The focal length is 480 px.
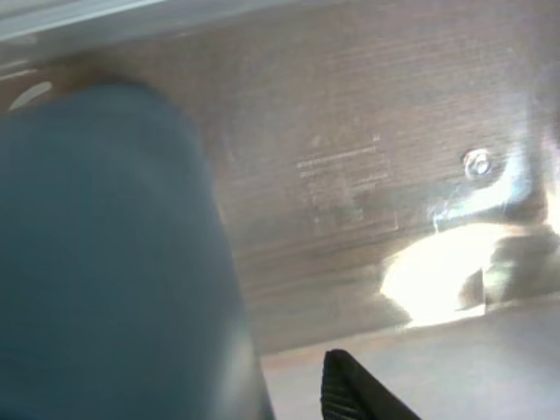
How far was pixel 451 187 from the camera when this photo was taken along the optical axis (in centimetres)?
21.9

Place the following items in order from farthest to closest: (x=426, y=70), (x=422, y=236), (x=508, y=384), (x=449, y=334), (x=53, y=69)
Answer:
(x=508, y=384) → (x=449, y=334) → (x=422, y=236) → (x=426, y=70) → (x=53, y=69)

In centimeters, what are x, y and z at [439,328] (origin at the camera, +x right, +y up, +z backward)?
(7.9, -6.0, -24.6)

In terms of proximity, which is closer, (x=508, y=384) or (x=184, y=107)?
(x=184, y=107)

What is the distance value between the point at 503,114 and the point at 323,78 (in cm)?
8.1

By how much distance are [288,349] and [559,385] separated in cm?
15.6

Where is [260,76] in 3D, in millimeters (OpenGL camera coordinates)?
(-8, 53, -188)

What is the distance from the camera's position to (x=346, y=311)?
0.235 m

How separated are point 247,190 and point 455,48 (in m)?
0.102

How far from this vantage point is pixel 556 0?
0.641 ft

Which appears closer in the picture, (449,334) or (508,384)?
(449,334)

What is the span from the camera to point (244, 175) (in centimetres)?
20.2

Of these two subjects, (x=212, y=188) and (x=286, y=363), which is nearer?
(x=212, y=188)

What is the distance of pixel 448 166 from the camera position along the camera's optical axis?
0.215m

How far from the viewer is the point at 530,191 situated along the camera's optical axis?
0.740ft

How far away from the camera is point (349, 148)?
0.672 feet

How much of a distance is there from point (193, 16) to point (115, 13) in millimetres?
29

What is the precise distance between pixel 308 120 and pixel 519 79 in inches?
3.52

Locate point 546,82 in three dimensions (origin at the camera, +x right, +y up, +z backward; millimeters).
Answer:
(110, 53, -207)

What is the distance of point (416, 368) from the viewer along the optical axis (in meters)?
0.255

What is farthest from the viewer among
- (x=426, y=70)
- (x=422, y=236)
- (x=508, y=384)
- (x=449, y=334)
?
(x=508, y=384)

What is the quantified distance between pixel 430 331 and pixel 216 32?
176 mm

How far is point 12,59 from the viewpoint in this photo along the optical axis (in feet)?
0.558
